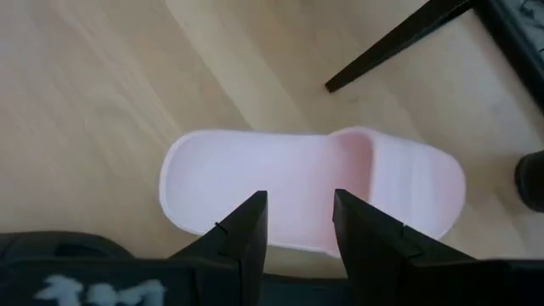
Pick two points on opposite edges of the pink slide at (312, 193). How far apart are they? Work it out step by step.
Physical size ≈ 9.8 cm
Edges: (311, 135), (313, 251)
Size in pixels = √((313 - 311)² + (251 - 135)²) = 116 px
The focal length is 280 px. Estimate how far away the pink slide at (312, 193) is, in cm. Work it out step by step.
Distance from the camera = focal length × physical size / size in pixels = 280 × 9.8 / 116 = 23.7 cm
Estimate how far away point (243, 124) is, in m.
0.25
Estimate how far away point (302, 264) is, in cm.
23.6
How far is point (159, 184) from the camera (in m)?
0.20
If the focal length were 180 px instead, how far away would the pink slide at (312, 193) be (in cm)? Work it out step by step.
Distance from the camera = focal length × physical size / size in pixels = 180 × 9.8 / 116 = 15.2 cm
